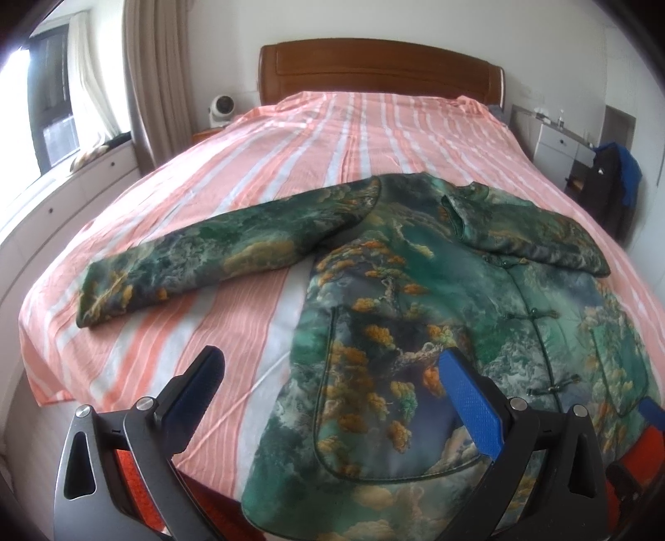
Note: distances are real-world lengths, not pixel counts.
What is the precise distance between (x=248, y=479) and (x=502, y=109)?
229.2 centimetres

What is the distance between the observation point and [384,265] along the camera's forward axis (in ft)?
0.934

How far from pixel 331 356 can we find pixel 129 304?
25.2 centimetres

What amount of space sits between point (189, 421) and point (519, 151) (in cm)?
177.1

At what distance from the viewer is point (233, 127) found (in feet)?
4.131

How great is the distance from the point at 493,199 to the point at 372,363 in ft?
1.557

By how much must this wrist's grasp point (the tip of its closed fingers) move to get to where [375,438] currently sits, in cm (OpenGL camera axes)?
(3.3, -8.2, -2.6)

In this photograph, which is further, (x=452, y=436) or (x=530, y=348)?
(x=530, y=348)

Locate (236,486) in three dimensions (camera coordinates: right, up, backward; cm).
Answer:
(-7.6, -17.0, -14.6)

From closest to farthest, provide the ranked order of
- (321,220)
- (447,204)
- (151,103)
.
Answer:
(321,220), (447,204), (151,103)

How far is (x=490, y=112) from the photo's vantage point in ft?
4.156

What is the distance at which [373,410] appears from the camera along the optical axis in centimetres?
17.2

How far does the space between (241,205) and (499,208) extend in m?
0.483

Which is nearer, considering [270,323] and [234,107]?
[270,323]

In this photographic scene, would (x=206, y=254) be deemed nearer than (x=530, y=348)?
No

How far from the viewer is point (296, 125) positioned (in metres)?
1.014

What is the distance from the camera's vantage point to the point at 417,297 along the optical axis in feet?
0.825

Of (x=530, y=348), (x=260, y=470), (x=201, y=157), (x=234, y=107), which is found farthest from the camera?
(x=234, y=107)

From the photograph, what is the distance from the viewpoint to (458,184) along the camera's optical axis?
1.864 feet

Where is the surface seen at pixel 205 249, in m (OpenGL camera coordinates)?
(-0.162, 0.035, -0.305)

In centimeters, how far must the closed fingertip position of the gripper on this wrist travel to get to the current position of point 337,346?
7.3

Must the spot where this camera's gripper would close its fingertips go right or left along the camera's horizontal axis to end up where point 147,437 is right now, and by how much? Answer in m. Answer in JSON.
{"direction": "left", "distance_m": 0.050}

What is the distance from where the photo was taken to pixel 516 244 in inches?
12.10

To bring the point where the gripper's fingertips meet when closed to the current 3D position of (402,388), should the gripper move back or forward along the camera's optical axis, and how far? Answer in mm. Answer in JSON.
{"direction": "forward", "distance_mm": 56}

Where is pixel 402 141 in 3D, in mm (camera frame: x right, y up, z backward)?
(279, 522, -873)

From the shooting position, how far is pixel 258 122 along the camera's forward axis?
1213 millimetres

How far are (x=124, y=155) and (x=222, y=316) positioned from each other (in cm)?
201.4
